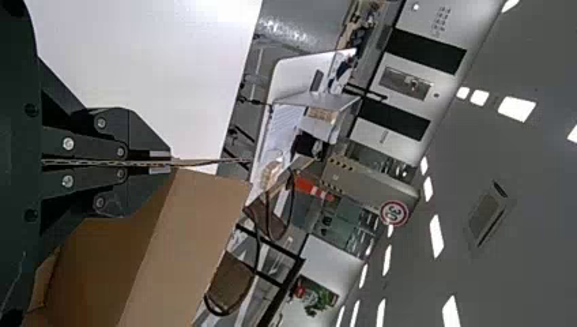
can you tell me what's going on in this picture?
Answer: a black robot gripper is pinching the edge of a piece of cardboard in a tilted view of a big indoor room with desks, chairs, a round sign and bright ceiling lights.
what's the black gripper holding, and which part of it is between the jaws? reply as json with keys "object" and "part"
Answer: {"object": "cardboard box", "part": "edge"}
how far apart the round sign at pixel x=393, y=211 and the spot at pixel x=339, y=68
(in metres)
Answer: 3.77
What distance separates the spot at pixel x=557, y=81 from the camera (metres)?
Answer: 3.65
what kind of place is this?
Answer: an indoor workspace or lab
Can you measure the spot at pixel x=339, y=59 to the spot at pixel x=557, y=81 (metres)?
Answer: 3.75
